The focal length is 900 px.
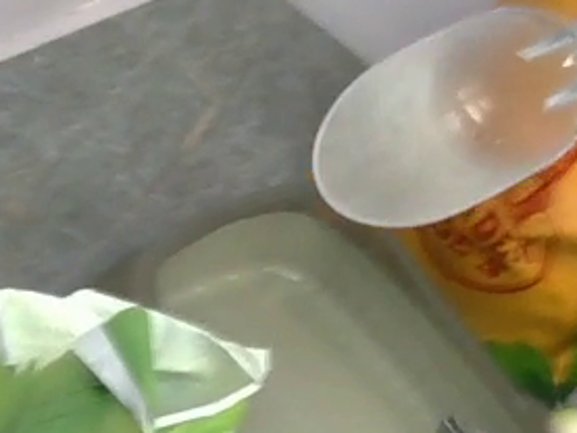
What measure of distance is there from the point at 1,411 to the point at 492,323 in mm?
480

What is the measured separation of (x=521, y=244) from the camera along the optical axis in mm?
690

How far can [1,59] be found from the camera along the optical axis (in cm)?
80.7

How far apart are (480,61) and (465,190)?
0.050 m

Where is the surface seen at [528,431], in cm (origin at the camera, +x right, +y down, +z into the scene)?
(17.7, 16.2, 67.1)

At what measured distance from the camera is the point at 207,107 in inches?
34.29

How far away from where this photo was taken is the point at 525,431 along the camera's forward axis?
671 mm

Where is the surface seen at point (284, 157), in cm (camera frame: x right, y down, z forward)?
(-0.6, -5.3, 86.2)

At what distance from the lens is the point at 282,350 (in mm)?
693

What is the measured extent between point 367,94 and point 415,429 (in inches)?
17.07

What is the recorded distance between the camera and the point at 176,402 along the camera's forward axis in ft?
1.152

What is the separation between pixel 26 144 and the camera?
74.8cm

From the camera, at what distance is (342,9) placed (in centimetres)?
106.9

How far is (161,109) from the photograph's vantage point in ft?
2.766

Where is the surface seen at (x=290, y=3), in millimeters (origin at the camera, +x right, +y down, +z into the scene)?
(-1, -236, 1050)
